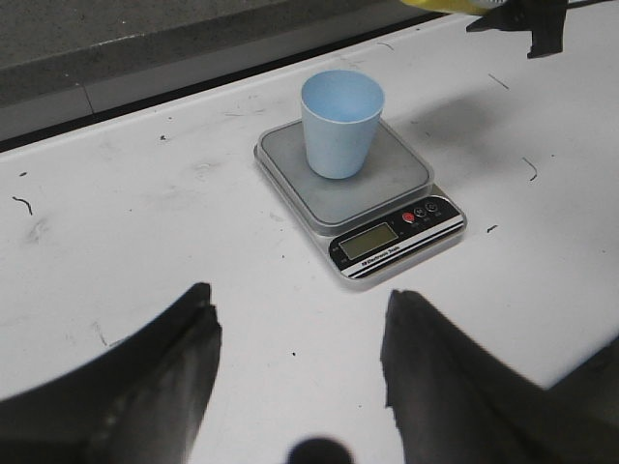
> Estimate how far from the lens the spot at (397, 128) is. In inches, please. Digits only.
22.9
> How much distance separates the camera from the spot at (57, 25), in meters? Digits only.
0.516
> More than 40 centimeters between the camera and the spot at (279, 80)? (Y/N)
Y
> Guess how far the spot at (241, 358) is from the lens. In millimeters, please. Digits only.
387
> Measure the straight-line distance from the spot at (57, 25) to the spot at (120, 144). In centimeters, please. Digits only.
13.9
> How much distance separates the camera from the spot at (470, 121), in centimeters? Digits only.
59.3
